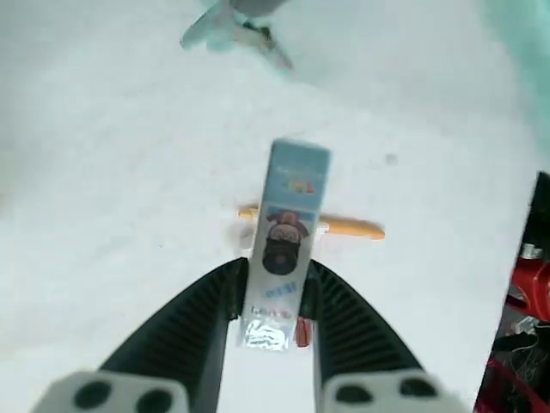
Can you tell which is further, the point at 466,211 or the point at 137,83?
the point at 466,211

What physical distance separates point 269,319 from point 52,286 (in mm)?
199

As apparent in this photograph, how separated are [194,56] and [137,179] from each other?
8.8 centimetres

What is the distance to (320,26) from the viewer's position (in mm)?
280

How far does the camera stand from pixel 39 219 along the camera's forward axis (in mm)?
237

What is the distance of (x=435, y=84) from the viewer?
348mm

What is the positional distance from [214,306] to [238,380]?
283mm

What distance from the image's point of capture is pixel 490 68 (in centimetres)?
37.2

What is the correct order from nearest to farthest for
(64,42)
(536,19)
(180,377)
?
(180,377) → (64,42) → (536,19)

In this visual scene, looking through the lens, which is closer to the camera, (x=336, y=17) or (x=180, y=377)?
(x=180, y=377)

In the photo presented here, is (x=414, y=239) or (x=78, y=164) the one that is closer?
(x=78, y=164)

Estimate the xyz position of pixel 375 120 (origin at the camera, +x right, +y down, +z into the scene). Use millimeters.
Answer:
(79, -73, 331)

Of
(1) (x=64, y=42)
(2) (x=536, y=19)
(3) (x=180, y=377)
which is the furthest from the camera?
(2) (x=536, y=19)

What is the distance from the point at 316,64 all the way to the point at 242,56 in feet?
0.193

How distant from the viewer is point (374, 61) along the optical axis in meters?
0.311

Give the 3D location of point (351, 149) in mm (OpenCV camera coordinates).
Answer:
(57, -49, 328)

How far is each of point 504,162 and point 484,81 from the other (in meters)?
0.101

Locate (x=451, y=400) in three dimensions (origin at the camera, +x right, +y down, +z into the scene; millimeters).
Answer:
(31, 36, 73)

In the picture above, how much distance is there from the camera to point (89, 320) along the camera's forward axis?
0.272 meters

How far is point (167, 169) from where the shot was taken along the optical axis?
0.859 ft

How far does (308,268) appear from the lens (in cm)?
12.5

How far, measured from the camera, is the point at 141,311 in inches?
11.35

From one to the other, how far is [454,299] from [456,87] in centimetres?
25.3
